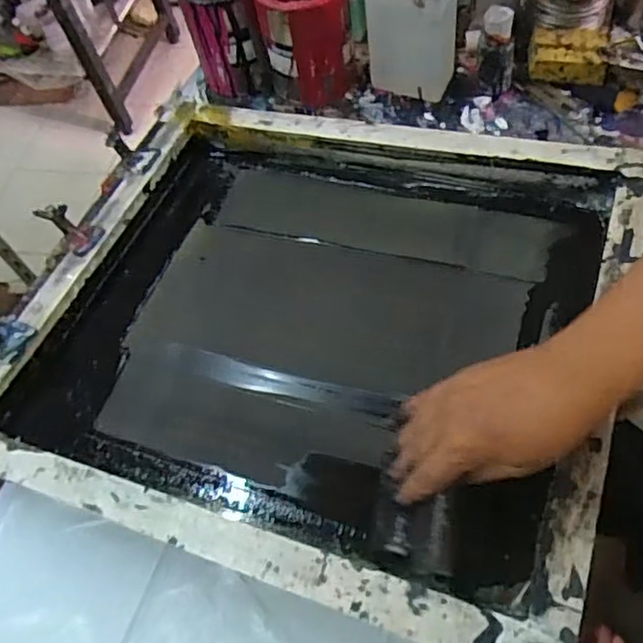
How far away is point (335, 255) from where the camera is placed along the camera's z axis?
650 mm

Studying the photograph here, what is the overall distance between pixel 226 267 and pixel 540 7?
19.85 inches

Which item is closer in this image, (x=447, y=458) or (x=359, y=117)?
(x=447, y=458)

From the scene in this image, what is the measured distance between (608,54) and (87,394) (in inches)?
27.30

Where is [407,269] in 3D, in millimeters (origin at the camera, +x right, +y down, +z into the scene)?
(86, -52, 618)

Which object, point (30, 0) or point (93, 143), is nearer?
point (30, 0)

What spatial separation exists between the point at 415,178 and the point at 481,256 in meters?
0.138

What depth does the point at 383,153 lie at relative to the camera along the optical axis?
26.53 inches

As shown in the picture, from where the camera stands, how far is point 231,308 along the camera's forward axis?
2.155ft

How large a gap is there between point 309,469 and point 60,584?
22.8cm

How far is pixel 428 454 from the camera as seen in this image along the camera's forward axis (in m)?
0.421

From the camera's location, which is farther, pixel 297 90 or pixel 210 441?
pixel 297 90

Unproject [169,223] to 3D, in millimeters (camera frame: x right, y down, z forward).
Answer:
(-168, -111, 721)

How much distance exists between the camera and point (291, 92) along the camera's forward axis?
31.32 inches

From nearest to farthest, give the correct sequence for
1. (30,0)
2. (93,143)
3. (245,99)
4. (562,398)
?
1. (562,398)
2. (245,99)
3. (30,0)
4. (93,143)

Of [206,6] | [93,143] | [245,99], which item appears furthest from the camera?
[93,143]

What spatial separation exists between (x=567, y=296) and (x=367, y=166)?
27.2cm

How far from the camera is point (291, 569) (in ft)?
1.534

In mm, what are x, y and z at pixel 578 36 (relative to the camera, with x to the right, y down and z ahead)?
(320, -355, 727)

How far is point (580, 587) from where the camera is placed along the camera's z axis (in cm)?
41.2

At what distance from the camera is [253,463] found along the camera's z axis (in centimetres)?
55.8

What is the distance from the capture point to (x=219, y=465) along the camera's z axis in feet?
1.857
